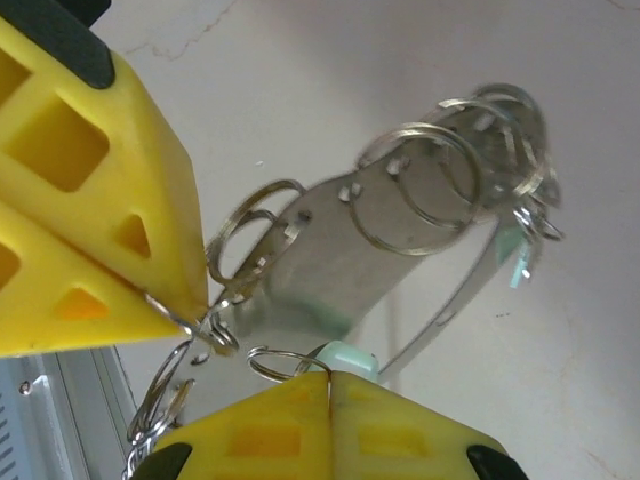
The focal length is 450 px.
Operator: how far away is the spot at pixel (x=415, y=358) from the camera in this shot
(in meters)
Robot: It's roughly 0.25 m from the lens.
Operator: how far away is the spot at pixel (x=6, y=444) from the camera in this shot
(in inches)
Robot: Approximately 13 in.
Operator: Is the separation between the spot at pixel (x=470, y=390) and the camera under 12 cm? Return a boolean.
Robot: false
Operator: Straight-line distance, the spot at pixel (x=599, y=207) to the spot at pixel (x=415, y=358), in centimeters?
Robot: Estimated: 13 cm.
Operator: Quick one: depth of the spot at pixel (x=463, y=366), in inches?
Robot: Maybe 10 in.
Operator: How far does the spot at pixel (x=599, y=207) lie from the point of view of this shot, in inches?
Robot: The spot at pixel (x=599, y=207) sits about 10 in away.
